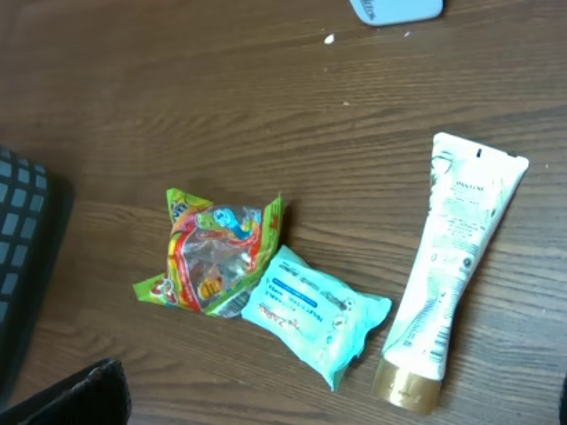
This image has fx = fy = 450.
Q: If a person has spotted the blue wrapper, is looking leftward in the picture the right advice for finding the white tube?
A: No.
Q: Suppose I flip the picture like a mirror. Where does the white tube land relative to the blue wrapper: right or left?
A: Left.
